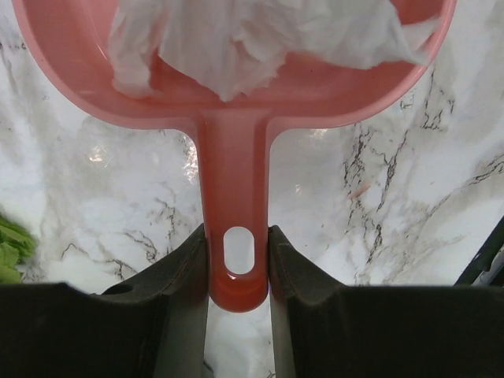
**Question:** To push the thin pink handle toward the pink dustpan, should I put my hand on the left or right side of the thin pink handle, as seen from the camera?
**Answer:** left

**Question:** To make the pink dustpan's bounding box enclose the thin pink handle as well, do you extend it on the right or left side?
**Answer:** left

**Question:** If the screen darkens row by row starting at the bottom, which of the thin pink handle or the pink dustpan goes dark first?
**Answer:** the thin pink handle

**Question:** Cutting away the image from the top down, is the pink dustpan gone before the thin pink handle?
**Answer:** yes

